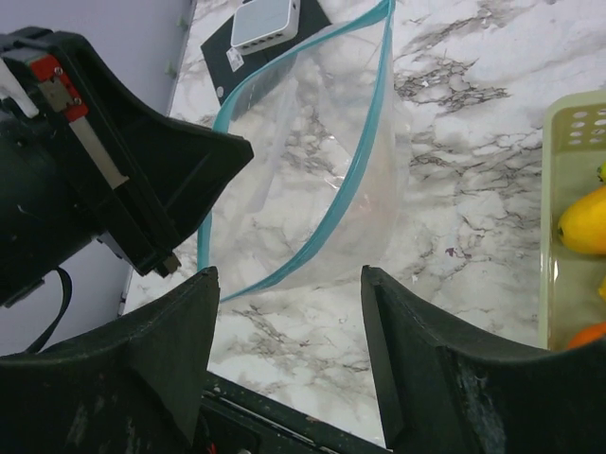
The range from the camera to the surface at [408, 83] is 44 centimeters.
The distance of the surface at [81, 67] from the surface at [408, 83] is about 39 centimeters.
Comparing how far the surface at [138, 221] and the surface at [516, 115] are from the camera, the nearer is the surface at [138, 221].
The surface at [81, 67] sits 13 centimeters from the camera.
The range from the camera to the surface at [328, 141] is 48 centimeters.
